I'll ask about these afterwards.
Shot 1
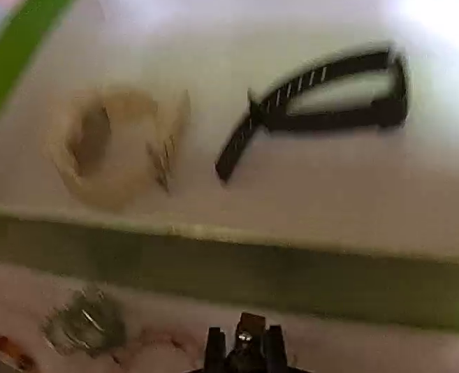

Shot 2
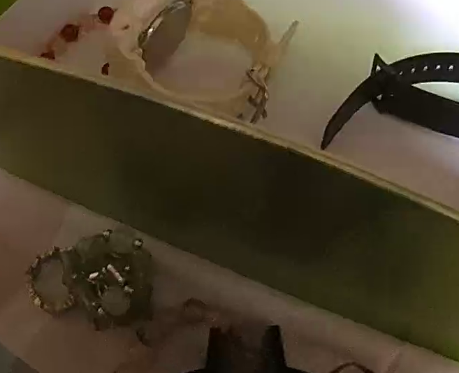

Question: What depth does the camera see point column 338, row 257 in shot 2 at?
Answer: About 3.7 in from the camera.

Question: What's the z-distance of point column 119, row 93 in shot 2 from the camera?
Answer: Estimated at 3.0 in.

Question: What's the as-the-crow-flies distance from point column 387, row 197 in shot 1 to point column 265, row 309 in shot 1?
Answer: About 2.9 in.

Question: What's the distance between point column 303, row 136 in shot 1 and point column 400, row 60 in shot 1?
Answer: Around 2.4 in, point to point.

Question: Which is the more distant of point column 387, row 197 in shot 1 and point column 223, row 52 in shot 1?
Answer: Point column 223, row 52 in shot 1, I'd say.

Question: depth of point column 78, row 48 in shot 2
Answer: That's 7.2 in.

